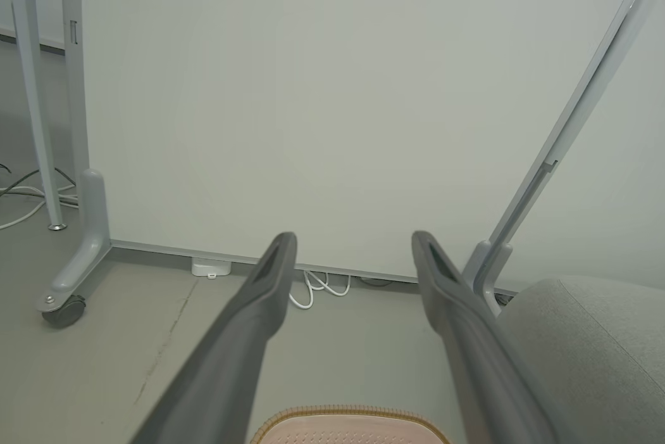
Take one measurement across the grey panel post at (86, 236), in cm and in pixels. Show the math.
Real size ≈ 23.8 cm
Edge pixels: (63, 302), (104, 186)
Apparent size = √((104 - 63)² + (302 - 186)²) = 123 px
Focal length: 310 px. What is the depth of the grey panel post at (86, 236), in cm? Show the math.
Distance from the camera = focal length × real size / apparent size = 310 × 23.8 / 123 = 60.0 cm
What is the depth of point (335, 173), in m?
0.70
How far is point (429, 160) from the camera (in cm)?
72.3
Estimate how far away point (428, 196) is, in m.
0.77
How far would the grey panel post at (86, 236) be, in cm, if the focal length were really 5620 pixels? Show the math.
Distance from the camera = focal length × real size / apparent size = 5620 × 23.8 / 123 = 1087.4 cm
